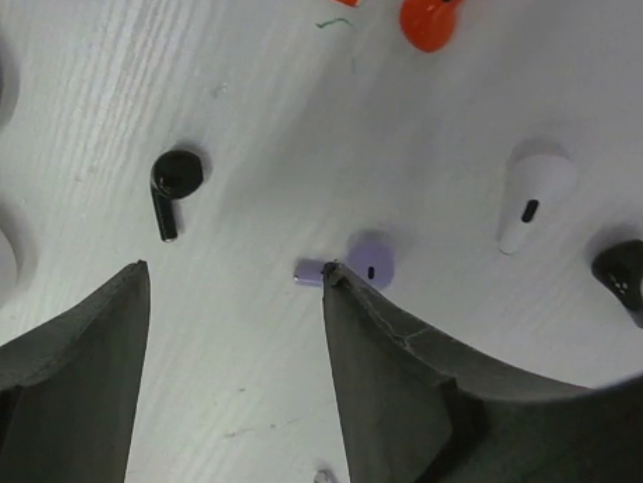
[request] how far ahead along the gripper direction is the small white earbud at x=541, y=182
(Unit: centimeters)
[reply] 2.2
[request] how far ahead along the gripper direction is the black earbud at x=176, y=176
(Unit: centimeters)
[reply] 3.5
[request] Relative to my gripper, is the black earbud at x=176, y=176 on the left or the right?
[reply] left
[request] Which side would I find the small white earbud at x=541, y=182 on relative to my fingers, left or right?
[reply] right
